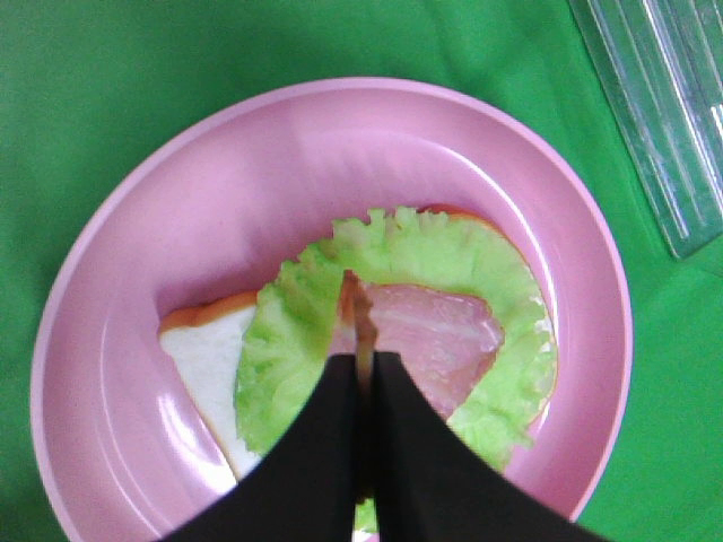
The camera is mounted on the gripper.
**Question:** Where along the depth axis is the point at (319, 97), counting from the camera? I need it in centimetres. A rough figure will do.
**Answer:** It's 18 cm away.

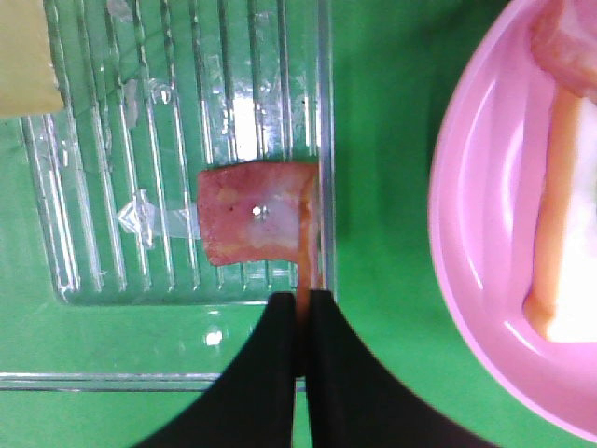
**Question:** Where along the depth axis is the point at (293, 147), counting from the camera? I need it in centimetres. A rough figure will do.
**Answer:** It's 19 cm away.

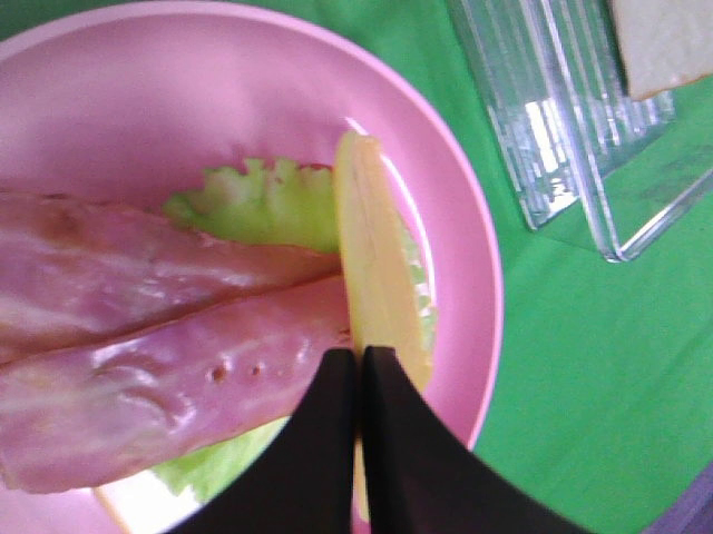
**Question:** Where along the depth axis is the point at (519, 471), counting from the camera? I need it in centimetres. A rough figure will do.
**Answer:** It's 28 cm away.

